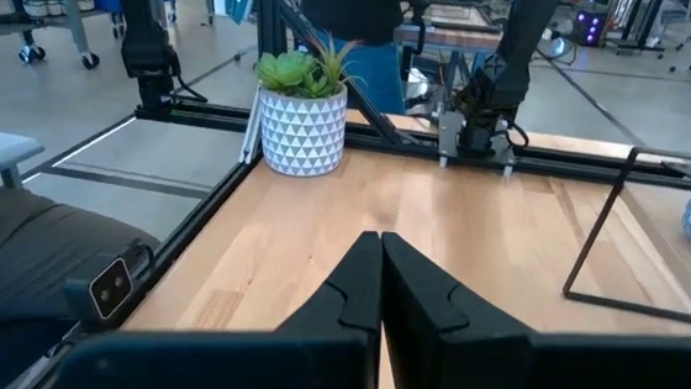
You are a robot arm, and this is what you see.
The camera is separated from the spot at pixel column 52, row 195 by 1.920 metres.
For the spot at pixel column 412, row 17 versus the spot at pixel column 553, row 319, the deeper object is the spot at pixel column 412, row 17.
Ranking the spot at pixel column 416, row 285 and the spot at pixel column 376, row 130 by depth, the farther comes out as the spot at pixel column 376, row 130.
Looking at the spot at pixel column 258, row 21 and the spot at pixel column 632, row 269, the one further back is the spot at pixel column 258, row 21.
